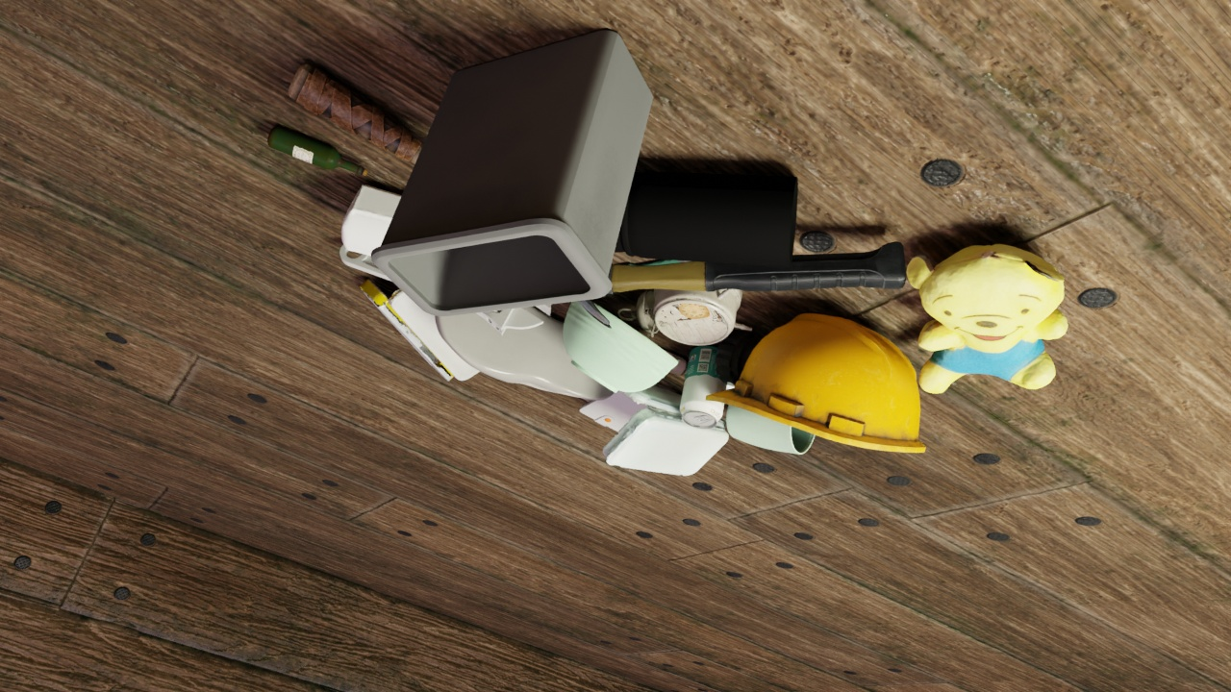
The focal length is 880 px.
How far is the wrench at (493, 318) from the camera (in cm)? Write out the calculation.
Edge pixels: (344, 264), (544, 322)
Physical size across the line of sight ≈ 25.5 cm
Size in the image = √((544 − 344)² + (322 − 264)²) = 208 px
Depth = focal length × physical size ÷ size in the image = 880 × 25.5 ÷ 208 = 107.9 cm
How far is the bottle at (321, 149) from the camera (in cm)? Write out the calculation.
Edge pixels: (269, 133), (365, 173)
Physical size across the line of sight ≈ 11.3 cm
Size in the image = √((365 − 269)² + (173 − 133)²) = 104 px
Depth = focal length × physical size ÷ size in the image = 880 × 11.3 ÷ 104 = 95.6 cm
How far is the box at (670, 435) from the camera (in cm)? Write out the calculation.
Edge pixels: (631, 395), (726, 443)
Physical size across the line of sight ≈ 14.4 cm
Size in the image = √((726 − 631)² + (443 − 395)²) = 106 px
Depth = focal length × physical size ÷ size in the image = 880 × 14.4 ÷ 106 = 119.5 cm
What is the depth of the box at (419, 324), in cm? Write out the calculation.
Edge pixels: (369, 280), (463, 381)
Physical size across the line of sight ≈ 19.1 cm
Size in the image = √((463 − 369)² + (381 − 280)²) = 138 px
Depth = focal length × physical size ÷ size in the image = 880 × 19.1 ÷ 138 = 121.8 cm
